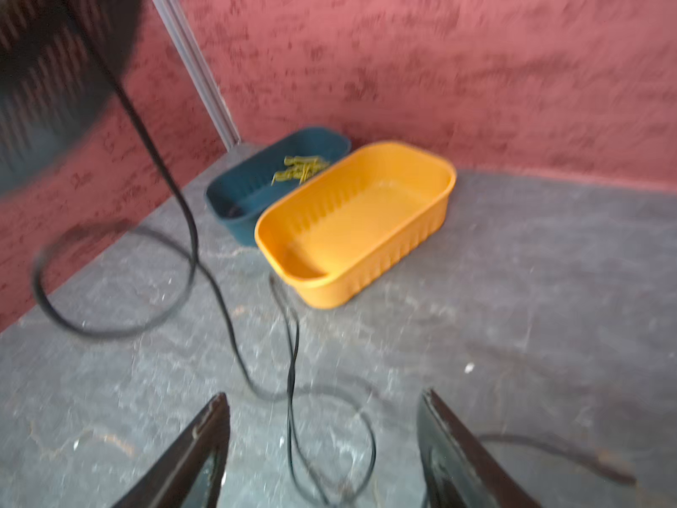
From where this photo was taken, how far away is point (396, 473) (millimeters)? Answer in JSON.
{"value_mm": 233}
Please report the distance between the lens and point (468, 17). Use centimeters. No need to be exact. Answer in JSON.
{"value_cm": 34}
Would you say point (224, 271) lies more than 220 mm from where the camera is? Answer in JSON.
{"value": true}
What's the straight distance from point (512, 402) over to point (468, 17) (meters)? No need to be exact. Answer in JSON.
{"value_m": 0.39}
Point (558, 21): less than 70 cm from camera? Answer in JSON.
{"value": true}
